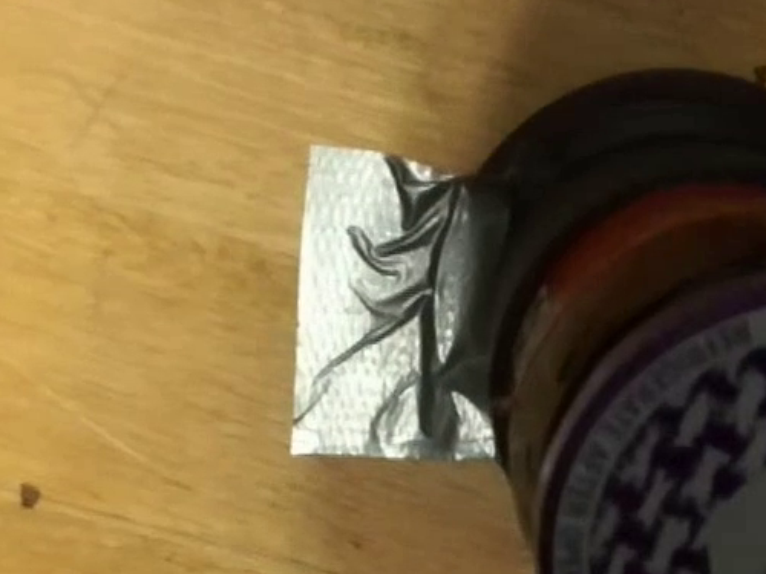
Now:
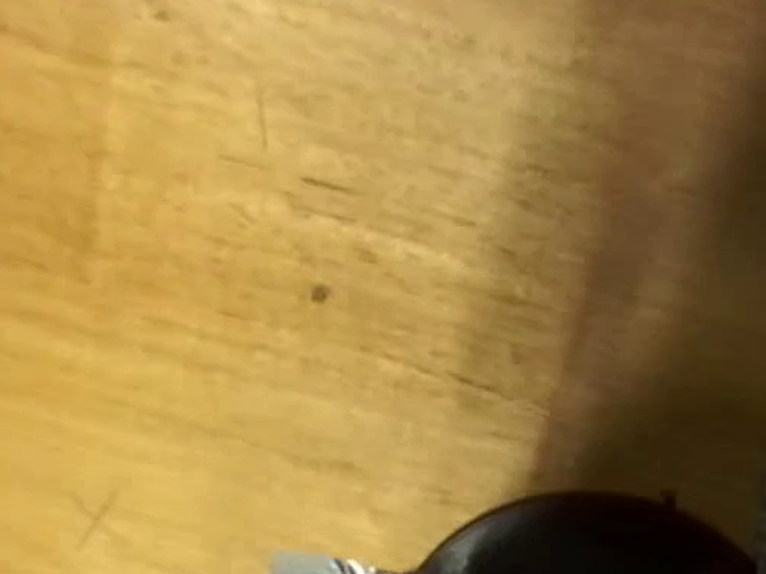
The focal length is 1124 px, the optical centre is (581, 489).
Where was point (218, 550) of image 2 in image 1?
[245, 147]
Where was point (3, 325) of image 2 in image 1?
out of view
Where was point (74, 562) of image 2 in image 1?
[67, 166]
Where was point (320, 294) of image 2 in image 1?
out of view
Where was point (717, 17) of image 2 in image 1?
out of view
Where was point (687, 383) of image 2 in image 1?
out of view
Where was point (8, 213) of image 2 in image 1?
out of view
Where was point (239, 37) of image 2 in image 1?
out of view
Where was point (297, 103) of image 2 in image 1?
out of view
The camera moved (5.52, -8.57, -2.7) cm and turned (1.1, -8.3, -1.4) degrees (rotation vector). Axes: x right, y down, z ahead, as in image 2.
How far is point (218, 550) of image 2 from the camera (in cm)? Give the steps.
Match in image 1: (245, 147)
Lens distortion: small
Without the rotation = (245, 147) rotated by (-1.1, 8.3, 1.4) degrees = (425, 175)
Parallax in y = 175 − 550 = -375 px
Pixels from centre = 175 − 489 = -314 px
Depth = (focal length × move down − pixels from centre × move ahead) / parallax = (1124 × (-8.57) − (-314) × (-2.7)) / (-375) = (-9632.68 − 847.8) / (-375) = -10480.48 / (-375) = 27.9 cm
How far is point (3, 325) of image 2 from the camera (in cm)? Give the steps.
Match in image 1: out of view, so can't triangulate
Depth by eye ≈ 26.4 cm
